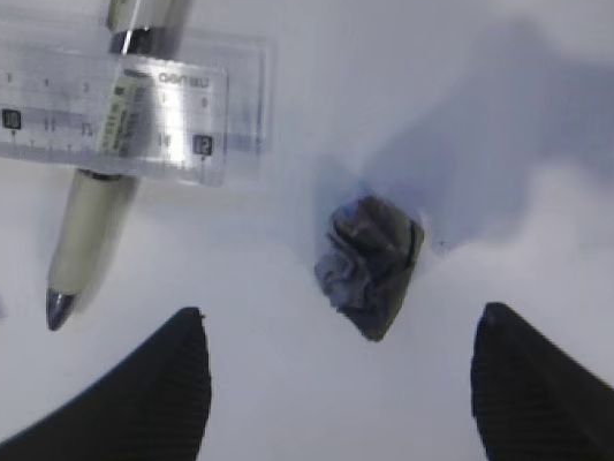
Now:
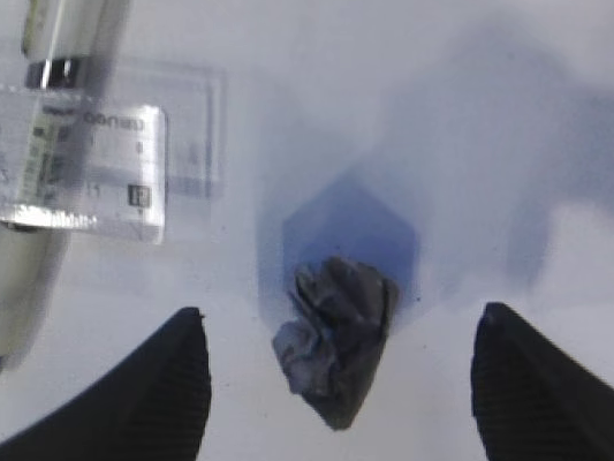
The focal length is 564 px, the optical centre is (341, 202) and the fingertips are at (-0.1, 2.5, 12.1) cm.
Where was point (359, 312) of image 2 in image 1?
[390, 242]
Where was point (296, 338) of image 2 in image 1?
[335, 265]
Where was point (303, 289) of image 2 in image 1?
[340, 228]
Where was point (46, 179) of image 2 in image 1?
[123, 133]
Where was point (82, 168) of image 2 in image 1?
[155, 122]
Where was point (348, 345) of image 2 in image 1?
[380, 270]
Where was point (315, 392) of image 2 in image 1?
[352, 305]
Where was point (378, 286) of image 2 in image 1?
[406, 223]
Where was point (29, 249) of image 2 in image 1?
[104, 195]
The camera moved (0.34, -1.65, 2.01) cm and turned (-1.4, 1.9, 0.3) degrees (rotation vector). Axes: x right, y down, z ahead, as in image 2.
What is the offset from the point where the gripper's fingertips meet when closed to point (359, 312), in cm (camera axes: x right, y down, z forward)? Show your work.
Match in image 1: (390, 242)
Lens distortion: small
With the camera's turn undone = (390, 242) rotated by (1.4, -1.9, -0.3) degrees = (371, 228)
Shift in y = 228 − 312 = -84 px
Pixels from centre = 228 − 202 = 26 px
Depth = (focal length × move down − pixels from centre × move ahead) ÷ shift = (564 × (-1.65) − 26 × 2.01) ÷ (-84) = (-930.6 − 52.26) ÷ (-84) = -982.86 ÷ (-84) = 11.7 cm
Right of the camera = (x − centre x) × depth ÷ focal length = (359 − 341) × 11.7 ÷ 564 = 0.4 cm
Down from the camera = (y − centre y) × depth ÷ focal length = (312 − 202) × 11.7 ÷ 564 = 2.3 cm
Offset = (right, down, depth) − fingertips = (0.4, 2.3, 11.7) − (-0.1, 2.5, 12.1) = (0.5, -0.2, -0.4) cm
Between the fingers? yes
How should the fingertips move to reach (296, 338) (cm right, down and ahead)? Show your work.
Match in image 1: (335, 265)
Lens distortion: small
With the camera's turn undone = (335, 265) rotated by (1.4, -1.9, -0.3) degrees = (317, 251)
Shift in y = 251 − 338 = -87 px
Pixels from centre = 251 − 202 = 49 px
Depth = (focal length × move down − pixels from centre × move ahead) ÷ shift = (564 × (-1.65) − 49 × 2.01) ÷ (-87) = (-930.6 − 98.49) ÷ (-87) = -1029.09 ÷ (-87) = 11.8 cm
Right of the camera = (x − centre x) × depth ÷ focal length = (296 − 341) × 11.8 ÷ 564 = -0.9 cm
Down from the camera = (y − centre y) × depth ÷ focal length = (338 − 202) × 11.8 ÷ 564 = 2.8 cm
Offset = (right, down, depth) − fingertips = (-0.9, 2.8, 11.8) − (-0.1, 2.5, 12.1) = (-0.8, 0.3, -0.3) cm
Between the fingers? yes
